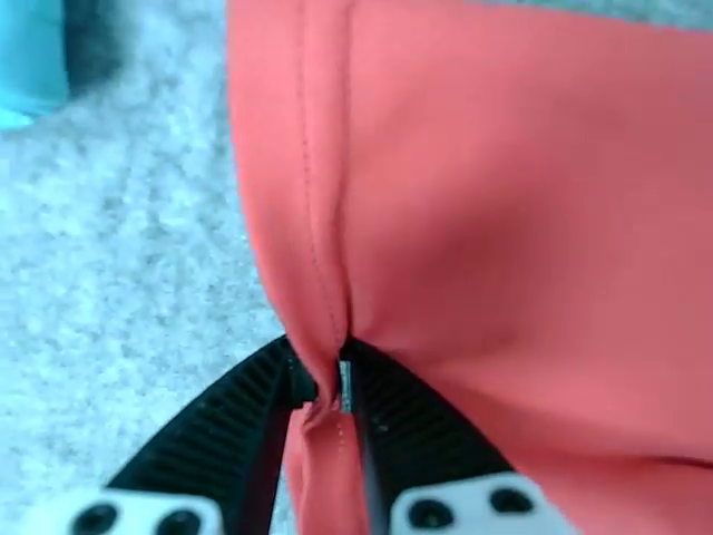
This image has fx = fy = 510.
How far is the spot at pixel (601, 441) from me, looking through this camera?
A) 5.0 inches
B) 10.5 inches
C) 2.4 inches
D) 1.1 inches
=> A)
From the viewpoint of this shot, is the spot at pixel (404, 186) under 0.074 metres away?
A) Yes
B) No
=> B)
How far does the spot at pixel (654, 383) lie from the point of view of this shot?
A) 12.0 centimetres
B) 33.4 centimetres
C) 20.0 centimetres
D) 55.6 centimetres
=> A)
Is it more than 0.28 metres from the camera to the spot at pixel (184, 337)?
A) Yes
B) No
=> B)
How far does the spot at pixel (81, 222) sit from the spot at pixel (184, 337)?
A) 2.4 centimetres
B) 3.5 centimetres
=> B)
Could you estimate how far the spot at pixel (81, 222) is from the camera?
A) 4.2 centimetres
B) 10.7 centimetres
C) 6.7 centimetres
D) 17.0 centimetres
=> B)
